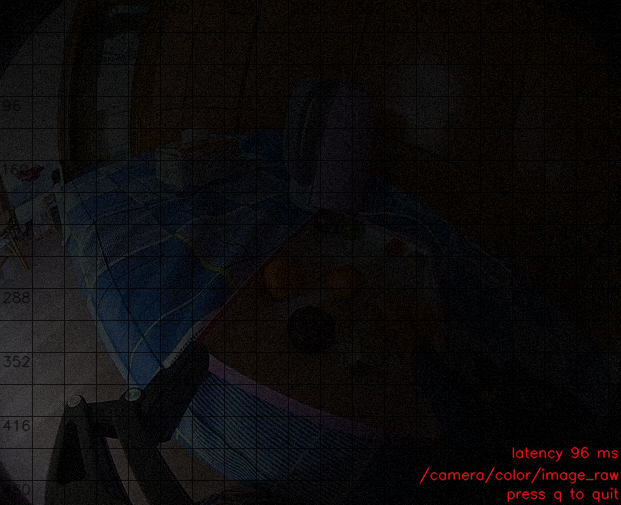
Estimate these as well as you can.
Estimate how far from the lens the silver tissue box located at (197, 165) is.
16.7 in

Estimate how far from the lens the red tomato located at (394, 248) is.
13.5 in

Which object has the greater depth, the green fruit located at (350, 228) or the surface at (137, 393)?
The green fruit located at (350, 228)

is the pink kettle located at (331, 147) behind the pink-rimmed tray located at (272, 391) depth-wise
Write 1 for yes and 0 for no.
1

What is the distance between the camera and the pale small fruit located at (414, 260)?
13.0 in

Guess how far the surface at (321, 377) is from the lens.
6.8 in

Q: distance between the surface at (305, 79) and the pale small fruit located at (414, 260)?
12.2 in

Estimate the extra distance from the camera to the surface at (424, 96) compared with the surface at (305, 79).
5.4 in

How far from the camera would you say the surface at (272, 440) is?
5.0 in

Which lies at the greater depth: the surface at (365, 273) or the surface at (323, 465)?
The surface at (365, 273)

